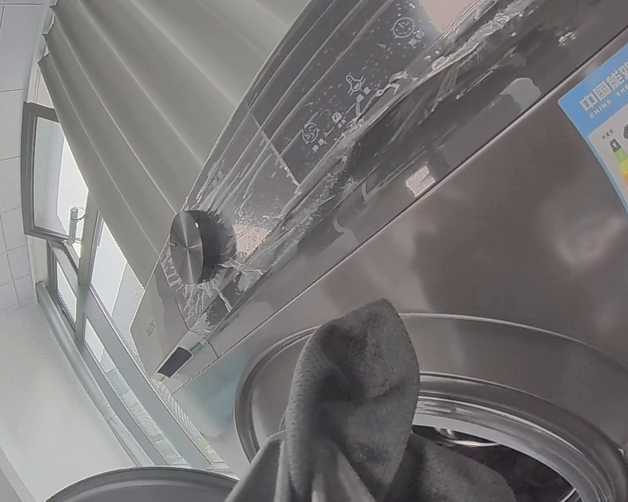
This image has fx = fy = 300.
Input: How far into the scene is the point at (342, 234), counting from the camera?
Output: 0.162 m
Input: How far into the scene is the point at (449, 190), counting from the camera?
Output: 0.129 m
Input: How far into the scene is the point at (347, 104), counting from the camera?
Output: 0.136 m
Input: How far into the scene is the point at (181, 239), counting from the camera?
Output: 0.223 m
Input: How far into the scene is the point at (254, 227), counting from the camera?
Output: 0.186 m
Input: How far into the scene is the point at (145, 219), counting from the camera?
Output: 0.970 m
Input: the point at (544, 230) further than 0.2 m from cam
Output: no
